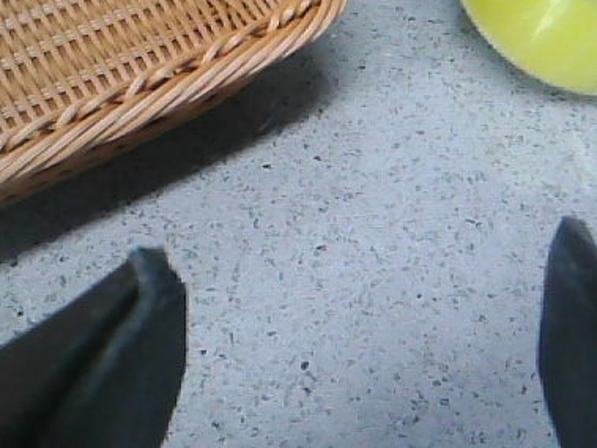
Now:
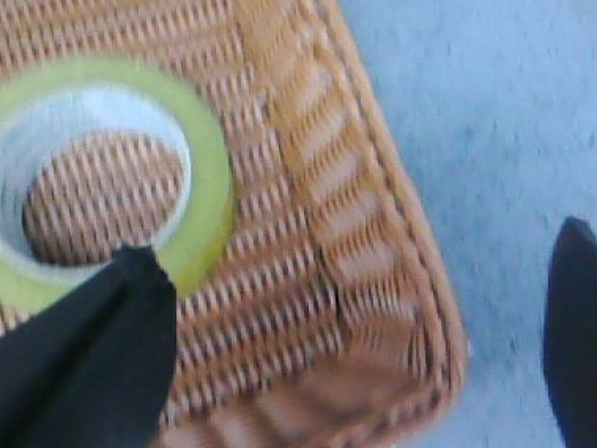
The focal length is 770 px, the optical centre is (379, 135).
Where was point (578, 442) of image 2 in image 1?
on the gripper
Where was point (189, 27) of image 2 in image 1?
out of view
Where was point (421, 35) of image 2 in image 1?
out of view
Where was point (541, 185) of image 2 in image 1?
out of view
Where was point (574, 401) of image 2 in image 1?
on the gripper
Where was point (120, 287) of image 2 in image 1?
on the gripper
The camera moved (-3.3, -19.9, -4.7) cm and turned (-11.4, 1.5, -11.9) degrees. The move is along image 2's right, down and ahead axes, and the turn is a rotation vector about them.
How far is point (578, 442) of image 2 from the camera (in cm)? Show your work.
Match in image 1: it moves with the camera, so can't triangulate
Depth ≈ 10.6 cm
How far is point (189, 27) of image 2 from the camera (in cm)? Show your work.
Match in image 1: out of view, so can't triangulate
Depth ≈ 38.9 cm
